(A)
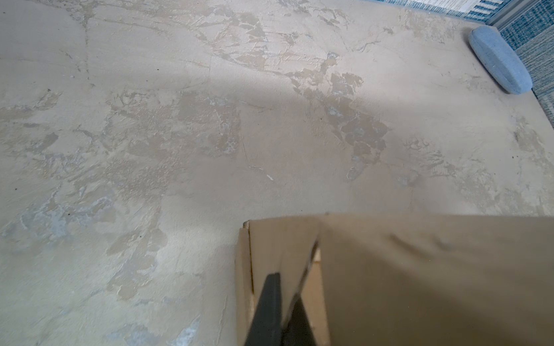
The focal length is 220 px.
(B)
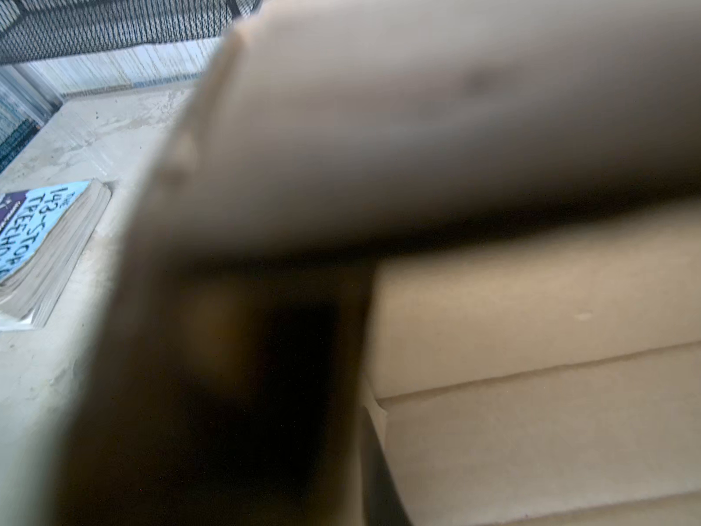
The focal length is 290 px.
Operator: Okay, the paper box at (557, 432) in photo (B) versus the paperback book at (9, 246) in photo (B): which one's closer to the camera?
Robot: The paper box
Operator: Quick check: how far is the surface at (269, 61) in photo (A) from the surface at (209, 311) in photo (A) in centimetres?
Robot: 30 cm
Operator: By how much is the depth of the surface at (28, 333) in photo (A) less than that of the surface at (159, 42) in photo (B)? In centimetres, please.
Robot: 6 cm
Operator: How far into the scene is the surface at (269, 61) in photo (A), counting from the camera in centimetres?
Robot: 32 cm
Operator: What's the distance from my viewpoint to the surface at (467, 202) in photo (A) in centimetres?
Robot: 34 cm
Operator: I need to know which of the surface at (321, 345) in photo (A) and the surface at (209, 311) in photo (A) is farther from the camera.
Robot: The surface at (209, 311) in photo (A)
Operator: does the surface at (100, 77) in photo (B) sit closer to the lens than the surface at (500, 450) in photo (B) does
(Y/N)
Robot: N
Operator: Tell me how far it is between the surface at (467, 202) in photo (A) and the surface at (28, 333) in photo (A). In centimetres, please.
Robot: 51 cm
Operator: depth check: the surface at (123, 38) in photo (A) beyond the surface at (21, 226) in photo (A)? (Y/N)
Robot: Y
